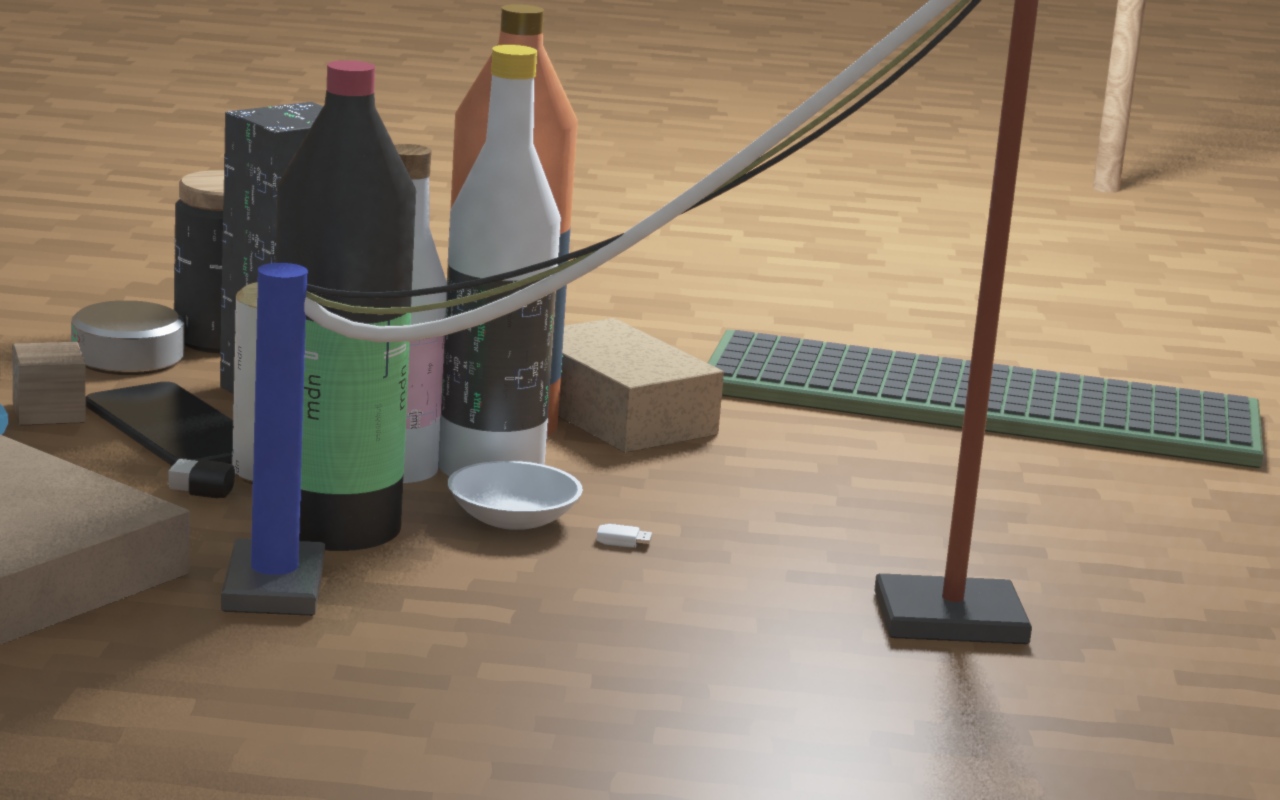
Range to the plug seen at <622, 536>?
1.72 m

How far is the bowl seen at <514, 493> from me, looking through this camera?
1.78 m

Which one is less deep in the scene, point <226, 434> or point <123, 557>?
point <123, 557>

